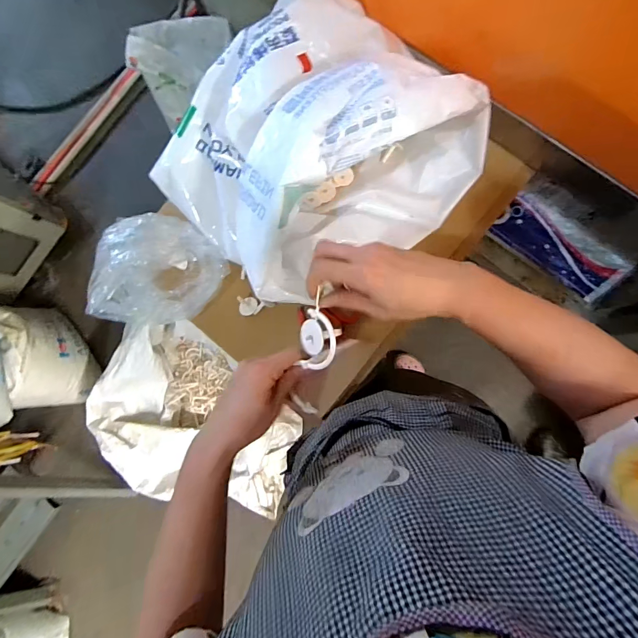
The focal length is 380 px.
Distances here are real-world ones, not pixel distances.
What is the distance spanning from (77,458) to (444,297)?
64.25 inches

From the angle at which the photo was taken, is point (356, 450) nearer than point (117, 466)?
Yes

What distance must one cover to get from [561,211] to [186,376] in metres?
1.311

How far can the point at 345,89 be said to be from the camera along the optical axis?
0.467 metres

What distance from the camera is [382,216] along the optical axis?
0.647 meters

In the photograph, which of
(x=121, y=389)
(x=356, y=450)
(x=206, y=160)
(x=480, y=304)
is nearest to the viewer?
(x=480, y=304)

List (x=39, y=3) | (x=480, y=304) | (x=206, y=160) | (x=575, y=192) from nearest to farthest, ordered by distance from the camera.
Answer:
(x=480, y=304)
(x=206, y=160)
(x=575, y=192)
(x=39, y=3)

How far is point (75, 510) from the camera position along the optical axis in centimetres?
142.6

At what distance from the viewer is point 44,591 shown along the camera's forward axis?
4.436 ft

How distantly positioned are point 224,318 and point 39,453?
115.6cm

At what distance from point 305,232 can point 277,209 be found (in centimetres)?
17.2

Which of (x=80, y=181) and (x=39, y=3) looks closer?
(x=80, y=181)

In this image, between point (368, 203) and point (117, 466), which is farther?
point (117, 466)

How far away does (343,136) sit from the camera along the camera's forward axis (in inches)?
17.87

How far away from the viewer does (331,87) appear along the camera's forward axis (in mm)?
463

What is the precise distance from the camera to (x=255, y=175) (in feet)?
1.617

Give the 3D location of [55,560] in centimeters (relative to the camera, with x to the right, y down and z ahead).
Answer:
(-94.5, 86.5, 137.9)

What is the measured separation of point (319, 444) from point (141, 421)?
1.033 metres

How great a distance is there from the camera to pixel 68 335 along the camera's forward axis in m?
1.332

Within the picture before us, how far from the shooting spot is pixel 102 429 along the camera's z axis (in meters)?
1.238

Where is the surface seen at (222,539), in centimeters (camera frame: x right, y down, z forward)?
(-10.1, 23.0, 40.0)

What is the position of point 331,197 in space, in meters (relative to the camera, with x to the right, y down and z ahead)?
(0.022, -0.210, 0.663)

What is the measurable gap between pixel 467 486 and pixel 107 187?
67.33 inches
